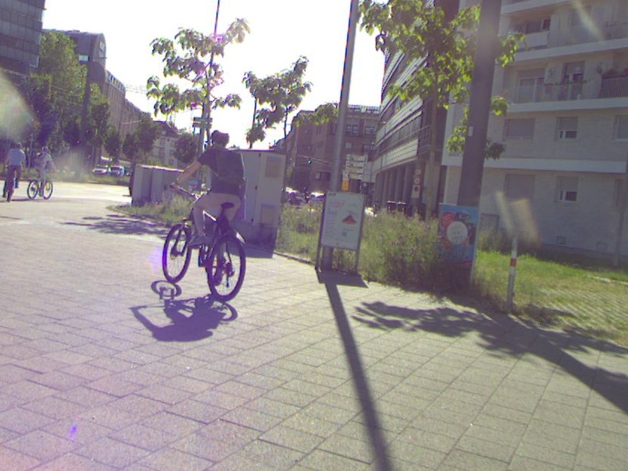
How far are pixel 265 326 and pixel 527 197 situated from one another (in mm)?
41310

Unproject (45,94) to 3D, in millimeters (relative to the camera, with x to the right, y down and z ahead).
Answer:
(-15633, -7936, 44059)

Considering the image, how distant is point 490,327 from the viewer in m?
9.37

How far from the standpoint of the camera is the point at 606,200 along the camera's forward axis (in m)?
42.4

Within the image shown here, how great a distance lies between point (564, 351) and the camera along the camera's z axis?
8.45 metres

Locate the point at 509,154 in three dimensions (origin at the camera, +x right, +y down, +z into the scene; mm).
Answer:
(10689, -4483, 47325)

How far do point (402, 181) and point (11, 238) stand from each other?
197 ft

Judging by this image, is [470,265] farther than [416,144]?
No

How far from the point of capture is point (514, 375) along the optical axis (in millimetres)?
6930

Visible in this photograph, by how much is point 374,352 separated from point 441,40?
897 centimetres

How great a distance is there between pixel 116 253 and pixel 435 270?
4.75 m

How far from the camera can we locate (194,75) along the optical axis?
2300cm

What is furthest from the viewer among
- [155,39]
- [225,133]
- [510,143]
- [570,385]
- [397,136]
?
[397,136]

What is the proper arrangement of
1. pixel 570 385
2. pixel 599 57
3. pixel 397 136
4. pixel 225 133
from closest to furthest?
pixel 570 385 → pixel 225 133 → pixel 599 57 → pixel 397 136

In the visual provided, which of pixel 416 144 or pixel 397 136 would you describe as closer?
pixel 416 144

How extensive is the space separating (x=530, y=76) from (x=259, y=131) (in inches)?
848

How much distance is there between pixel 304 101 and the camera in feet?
111

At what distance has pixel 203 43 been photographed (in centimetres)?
2286

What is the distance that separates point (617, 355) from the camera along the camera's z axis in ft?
28.5

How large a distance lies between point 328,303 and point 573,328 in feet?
9.60

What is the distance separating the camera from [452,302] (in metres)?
11.2

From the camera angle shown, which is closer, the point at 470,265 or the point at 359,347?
the point at 359,347

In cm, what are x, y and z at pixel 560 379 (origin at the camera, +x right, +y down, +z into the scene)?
(198, 113, 716)
